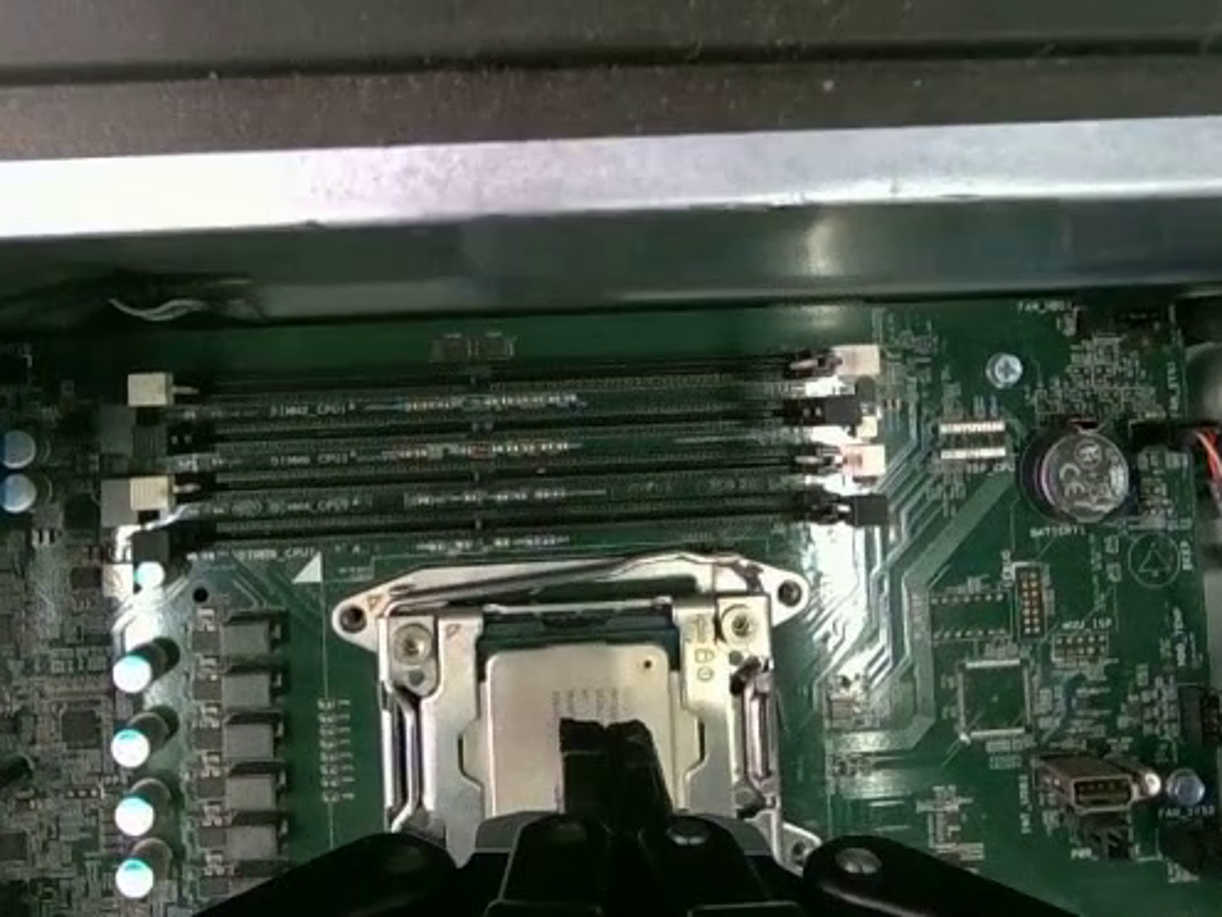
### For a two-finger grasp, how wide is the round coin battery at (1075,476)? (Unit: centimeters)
2.4

